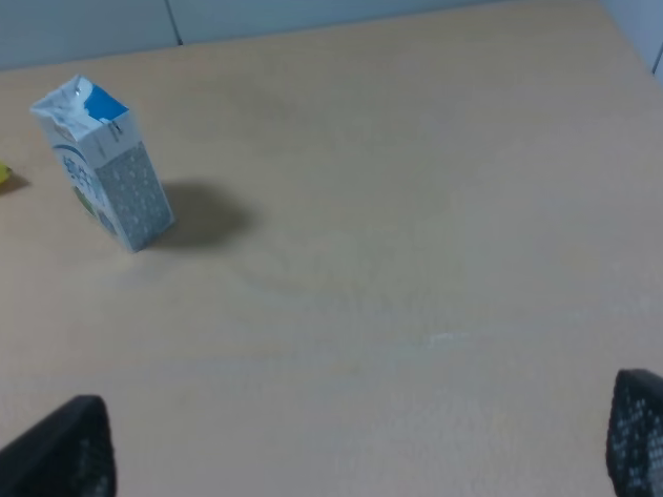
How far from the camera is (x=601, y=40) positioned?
25.45 inches

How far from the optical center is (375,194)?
0.523 m

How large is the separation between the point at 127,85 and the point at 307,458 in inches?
16.92

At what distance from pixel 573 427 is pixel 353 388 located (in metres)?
0.133

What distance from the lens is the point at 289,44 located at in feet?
2.218

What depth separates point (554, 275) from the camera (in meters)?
0.459

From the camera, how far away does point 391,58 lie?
2.132 ft

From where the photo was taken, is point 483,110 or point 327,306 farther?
point 483,110

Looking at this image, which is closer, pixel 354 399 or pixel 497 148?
pixel 354 399

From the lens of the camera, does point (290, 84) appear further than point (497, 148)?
Yes

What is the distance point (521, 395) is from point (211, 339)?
206mm

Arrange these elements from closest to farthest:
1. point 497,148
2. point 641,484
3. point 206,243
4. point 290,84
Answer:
point 641,484 < point 206,243 < point 497,148 < point 290,84

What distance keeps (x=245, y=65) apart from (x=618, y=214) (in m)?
0.381

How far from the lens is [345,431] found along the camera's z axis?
39.0 cm

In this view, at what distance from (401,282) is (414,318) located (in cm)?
3.3

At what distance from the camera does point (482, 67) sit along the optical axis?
2.065 feet

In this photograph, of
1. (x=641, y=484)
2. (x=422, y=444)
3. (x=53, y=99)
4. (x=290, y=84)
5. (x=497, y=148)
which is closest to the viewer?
(x=641, y=484)

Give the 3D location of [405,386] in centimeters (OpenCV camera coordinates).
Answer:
(4.7, 8.8, 40.8)

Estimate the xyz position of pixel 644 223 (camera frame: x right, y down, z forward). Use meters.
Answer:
(0.236, -0.019, 0.487)

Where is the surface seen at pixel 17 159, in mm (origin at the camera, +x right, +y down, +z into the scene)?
(-278, -79, 573)

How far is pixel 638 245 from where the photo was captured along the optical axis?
47.4 centimetres

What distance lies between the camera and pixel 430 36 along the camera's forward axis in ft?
2.205

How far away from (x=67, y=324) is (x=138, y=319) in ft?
0.161
